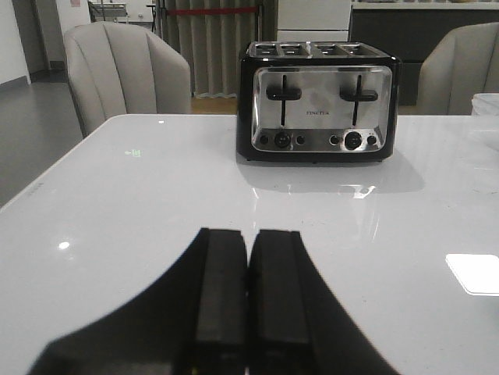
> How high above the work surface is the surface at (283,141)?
0.046 m.
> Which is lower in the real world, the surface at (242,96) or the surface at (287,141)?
The surface at (287,141).
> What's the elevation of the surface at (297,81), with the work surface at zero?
0.143 m.
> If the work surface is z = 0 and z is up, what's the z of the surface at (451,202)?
0.000 m.
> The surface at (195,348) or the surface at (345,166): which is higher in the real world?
The surface at (195,348).
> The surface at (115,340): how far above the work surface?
0.209 m.
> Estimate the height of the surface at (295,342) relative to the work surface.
0.203 m.
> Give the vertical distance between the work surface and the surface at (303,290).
0.200 m.
